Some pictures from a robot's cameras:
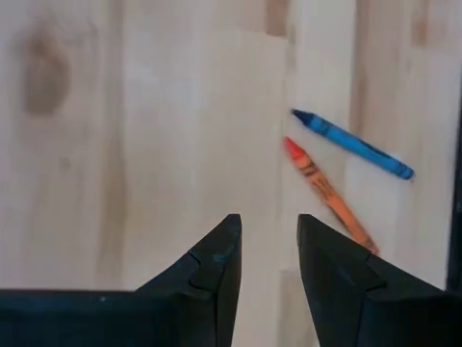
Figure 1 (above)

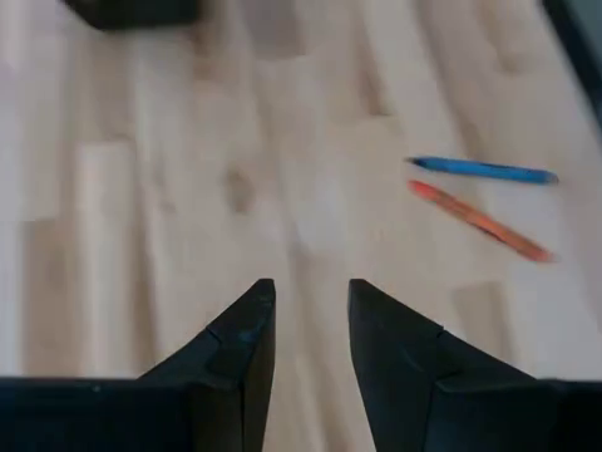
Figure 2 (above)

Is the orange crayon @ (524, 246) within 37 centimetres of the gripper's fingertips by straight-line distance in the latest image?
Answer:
yes
